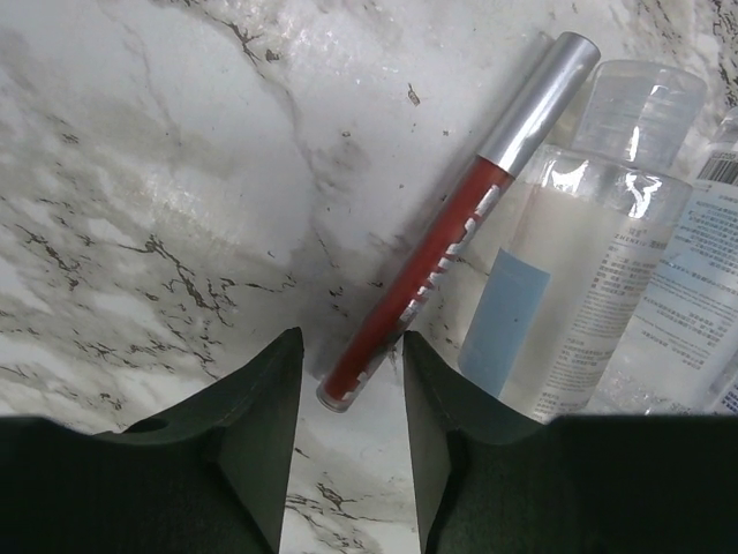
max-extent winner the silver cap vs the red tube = The red tube.
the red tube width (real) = 0.4 inches.
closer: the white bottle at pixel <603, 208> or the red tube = The white bottle.
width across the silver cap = 0.5 inches.
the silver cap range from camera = 4.8 inches.
